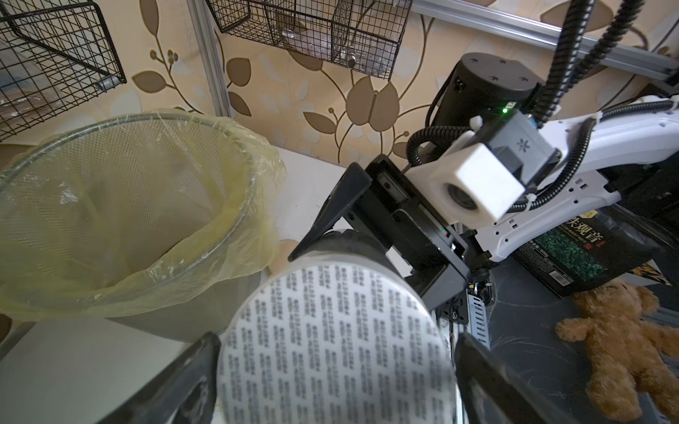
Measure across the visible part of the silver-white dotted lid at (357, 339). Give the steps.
Physical size ≈ 7.3 cm
Edges: (225, 339), (442, 339)
Size in the image = 442 - 225 = 217 px
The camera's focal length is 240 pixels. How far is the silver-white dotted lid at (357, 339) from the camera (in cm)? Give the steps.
Depth = focal length · physical size / size in the image = 240 · 7.3 / 217 = 8.1 cm
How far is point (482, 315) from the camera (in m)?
0.49
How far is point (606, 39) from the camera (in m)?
0.15
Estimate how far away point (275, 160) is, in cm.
32.7
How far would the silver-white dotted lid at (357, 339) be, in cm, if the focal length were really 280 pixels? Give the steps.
Depth = focal length · physical size / size in the image = 280 · 7.3 / 217 = 9.4 cm
